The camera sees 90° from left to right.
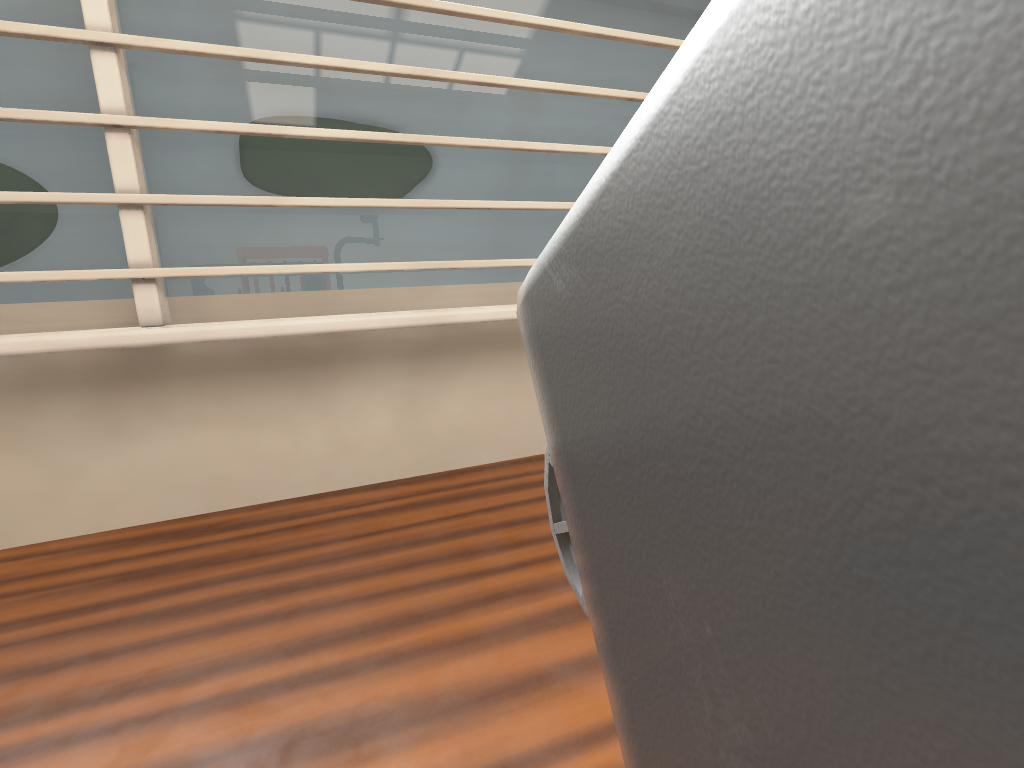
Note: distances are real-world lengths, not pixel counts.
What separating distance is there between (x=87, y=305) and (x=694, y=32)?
4.019 ft

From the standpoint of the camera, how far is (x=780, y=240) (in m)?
0.028

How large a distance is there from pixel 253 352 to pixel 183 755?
910mm

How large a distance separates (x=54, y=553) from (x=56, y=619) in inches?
5.78

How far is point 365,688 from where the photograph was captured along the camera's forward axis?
31.7 cm

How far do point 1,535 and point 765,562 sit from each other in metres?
1.370

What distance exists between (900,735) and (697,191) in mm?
32

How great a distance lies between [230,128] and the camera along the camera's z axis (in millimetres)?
861

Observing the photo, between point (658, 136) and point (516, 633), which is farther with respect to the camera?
point (516, 633)

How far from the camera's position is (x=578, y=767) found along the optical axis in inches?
10.19

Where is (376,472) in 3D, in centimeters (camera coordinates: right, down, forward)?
(-31.9, 20.9, 120.4)

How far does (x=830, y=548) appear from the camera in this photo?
28mm

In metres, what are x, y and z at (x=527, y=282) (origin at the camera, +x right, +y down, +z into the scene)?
(0.002, -0.012, 0.061)

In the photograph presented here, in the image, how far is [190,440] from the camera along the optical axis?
1.049 meters

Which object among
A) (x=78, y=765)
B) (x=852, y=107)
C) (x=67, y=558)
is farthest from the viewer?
(x=67, y=558)

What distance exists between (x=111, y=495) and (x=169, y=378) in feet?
0.845

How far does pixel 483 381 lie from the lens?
4.160 ft

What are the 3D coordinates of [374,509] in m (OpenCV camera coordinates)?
(-0.156, 0.142, 0.578)

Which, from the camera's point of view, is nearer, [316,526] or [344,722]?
[344,722]

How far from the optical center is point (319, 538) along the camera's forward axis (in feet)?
1.691

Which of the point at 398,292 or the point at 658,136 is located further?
the point at 398,292

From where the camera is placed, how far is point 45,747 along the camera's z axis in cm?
28.5

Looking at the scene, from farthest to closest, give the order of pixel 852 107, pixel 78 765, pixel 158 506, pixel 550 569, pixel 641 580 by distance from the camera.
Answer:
1. pixel 158 506
2. pixel 550 569
3. pixel 78 765
4. pixel 641 580
5. pixel 852 107
